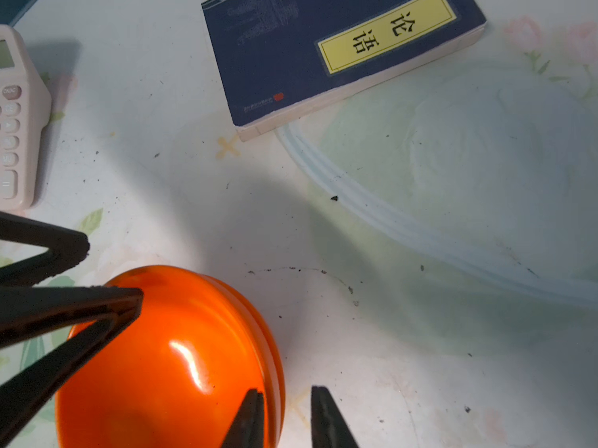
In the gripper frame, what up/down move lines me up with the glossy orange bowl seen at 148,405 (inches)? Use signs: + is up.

-1.7

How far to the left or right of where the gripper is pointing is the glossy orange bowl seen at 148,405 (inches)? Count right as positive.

-2.8

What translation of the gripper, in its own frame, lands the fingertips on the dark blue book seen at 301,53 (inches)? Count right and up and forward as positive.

(0.5, 4.6, 7.1)

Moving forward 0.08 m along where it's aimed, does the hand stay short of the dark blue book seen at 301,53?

yes

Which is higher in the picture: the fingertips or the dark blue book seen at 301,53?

the dark blue book seen at 301,53

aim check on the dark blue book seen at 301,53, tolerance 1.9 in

no

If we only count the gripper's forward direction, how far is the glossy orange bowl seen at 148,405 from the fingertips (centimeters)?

2.5

